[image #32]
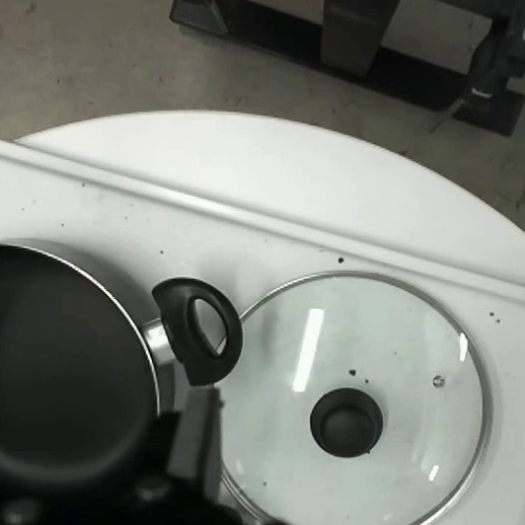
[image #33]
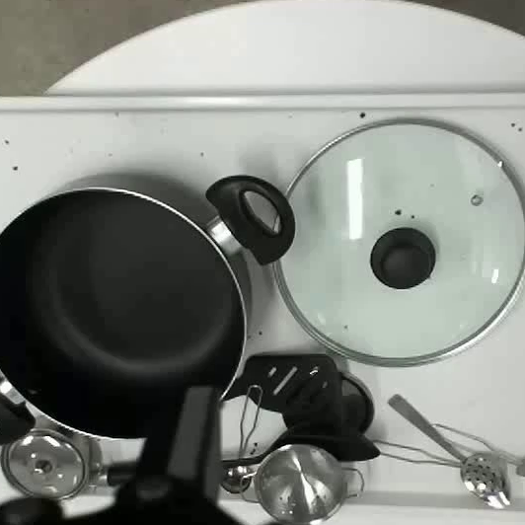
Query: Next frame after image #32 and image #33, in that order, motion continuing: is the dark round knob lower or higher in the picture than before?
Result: Higher
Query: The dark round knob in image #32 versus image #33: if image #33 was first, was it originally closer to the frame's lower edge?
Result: No
